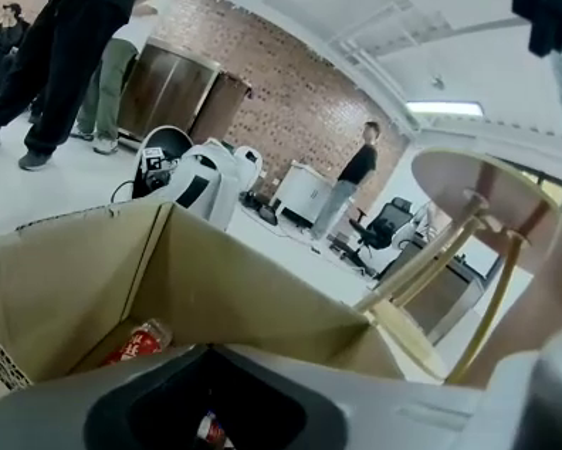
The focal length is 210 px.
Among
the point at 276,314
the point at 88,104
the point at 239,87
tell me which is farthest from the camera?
the point at 239,87

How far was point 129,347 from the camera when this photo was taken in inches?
10.17

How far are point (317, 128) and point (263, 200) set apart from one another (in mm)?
1473

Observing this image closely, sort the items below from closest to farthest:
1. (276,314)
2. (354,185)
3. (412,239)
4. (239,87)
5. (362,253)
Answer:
(276,314)
(239,87)
(412,239)
(354,185)
(362,253)

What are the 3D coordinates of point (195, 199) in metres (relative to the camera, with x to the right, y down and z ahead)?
(-0.250, -0.080, 0.599)

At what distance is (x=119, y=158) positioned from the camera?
134.1 centimetres

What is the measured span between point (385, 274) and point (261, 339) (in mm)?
2442

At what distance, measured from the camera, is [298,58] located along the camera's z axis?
9.743 ft

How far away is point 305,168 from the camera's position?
3186mm

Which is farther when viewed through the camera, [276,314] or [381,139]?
[381,139]

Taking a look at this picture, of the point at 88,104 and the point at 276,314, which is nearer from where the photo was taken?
the point at 276,314

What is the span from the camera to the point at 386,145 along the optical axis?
13.213 ft

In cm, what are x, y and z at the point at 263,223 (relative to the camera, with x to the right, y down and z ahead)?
(-17.2, -1.5, 214.7)

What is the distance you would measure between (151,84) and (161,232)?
1980mm

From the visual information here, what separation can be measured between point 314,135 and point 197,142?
2.221 meters

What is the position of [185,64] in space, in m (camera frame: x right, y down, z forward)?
(-0.742, -1.454, 1.547)

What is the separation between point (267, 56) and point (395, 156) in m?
2.936

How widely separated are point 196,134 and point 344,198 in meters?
1.978

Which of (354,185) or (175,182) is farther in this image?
(354,185)

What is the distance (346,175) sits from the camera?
9.437 feet

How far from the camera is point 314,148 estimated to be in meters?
3.575

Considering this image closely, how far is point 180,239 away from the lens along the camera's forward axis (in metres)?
0.331

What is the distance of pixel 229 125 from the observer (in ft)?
6.477
